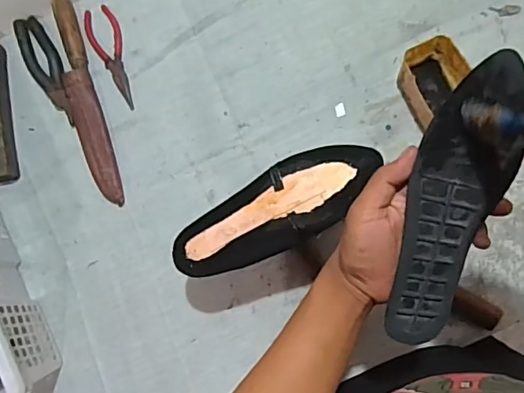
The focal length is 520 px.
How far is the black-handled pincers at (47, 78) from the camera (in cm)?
73.6
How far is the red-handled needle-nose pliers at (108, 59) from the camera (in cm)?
73.8
